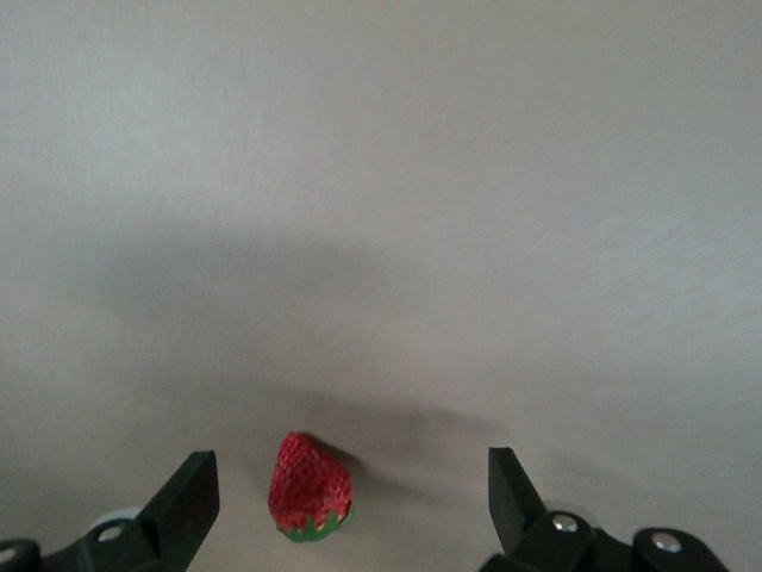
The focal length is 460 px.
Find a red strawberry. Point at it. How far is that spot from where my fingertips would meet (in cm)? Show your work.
Where the fingertips would meet: at (353, 455), depth ≈ 16.4 cm
Red strawberry: at (311, 489), depth ≈ 17.0 cm
Forward = object depth - fingertip depth = 17.0 - 16.4 = 0.6 cm
Right of the fingertips ≈ -1.6 cm
Down from the fingertips ≈ 1.5 cm
Straight-line distance = √(forward² + right² + down²) = √(0.6² + (-1.6)² + 1.5²) = 2.3 cm
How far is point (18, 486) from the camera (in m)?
0.195
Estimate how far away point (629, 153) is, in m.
0.169
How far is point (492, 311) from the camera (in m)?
0.176
